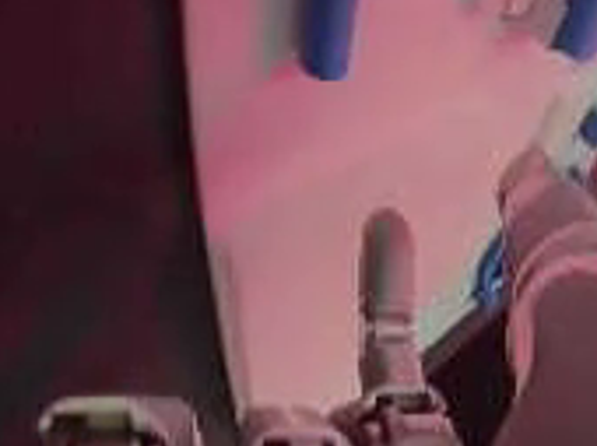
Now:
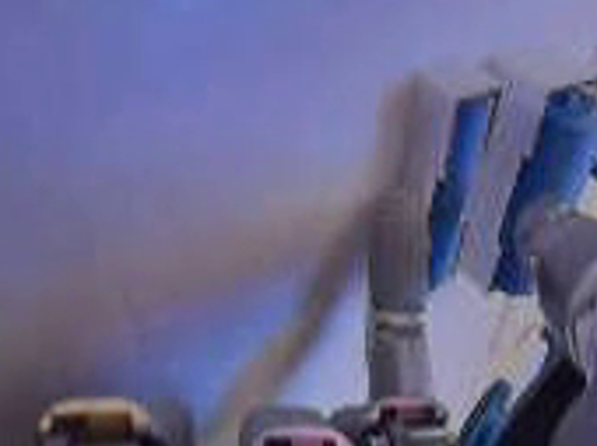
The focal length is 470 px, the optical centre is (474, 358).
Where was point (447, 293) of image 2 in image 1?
[509, 55]
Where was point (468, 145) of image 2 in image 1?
out of view
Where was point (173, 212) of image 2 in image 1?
out of view
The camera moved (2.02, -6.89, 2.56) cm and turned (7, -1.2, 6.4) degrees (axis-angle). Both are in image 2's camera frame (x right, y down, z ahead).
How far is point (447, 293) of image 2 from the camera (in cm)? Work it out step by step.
Same point in image 1: (509, 55)
Lens distortion: too large to triangulate
Depth ~ 19.0 cm
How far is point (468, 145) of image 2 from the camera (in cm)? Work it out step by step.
Same point in image 1: out of view, so can't triangulate
Depth ~ 11.6 cm
